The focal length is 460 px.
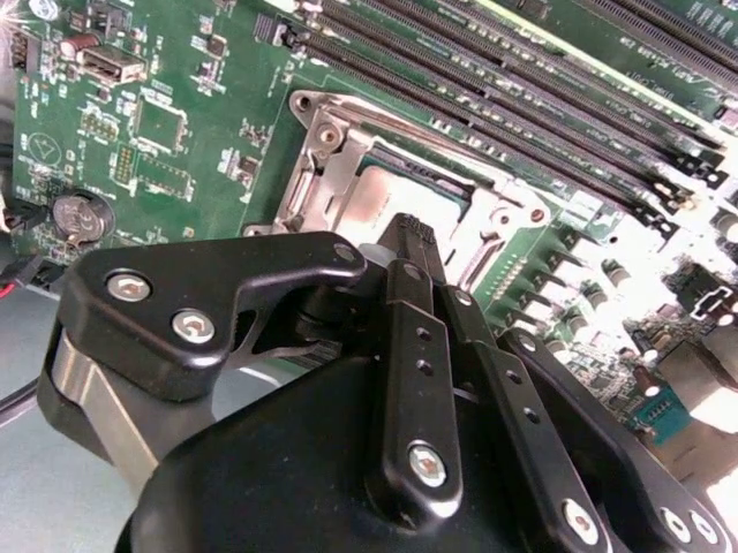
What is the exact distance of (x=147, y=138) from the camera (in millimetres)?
166

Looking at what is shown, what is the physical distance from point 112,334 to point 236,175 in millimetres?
113

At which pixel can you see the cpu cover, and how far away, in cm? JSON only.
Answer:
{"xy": [328, 174], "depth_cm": 16.0}

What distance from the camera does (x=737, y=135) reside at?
150 mm

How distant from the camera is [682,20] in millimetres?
127

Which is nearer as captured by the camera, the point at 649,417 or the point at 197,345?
the point at 197,345

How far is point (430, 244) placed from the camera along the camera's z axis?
150 mm

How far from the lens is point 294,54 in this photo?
148 mm

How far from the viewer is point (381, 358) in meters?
0.088

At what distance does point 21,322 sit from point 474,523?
7.66 inches

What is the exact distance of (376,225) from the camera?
174 millimetres

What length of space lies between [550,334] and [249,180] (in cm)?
14.0

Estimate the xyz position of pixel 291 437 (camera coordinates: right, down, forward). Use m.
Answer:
(-0.011, 0.024, 0.067)

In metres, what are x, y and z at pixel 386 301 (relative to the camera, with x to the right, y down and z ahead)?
(0.004, 0.006, 0.104)

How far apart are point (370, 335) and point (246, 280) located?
3.2 centimetres

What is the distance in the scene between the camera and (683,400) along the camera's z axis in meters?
0.183

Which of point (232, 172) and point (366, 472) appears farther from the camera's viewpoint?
point (232, 172)

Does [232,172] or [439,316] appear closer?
[439,316]
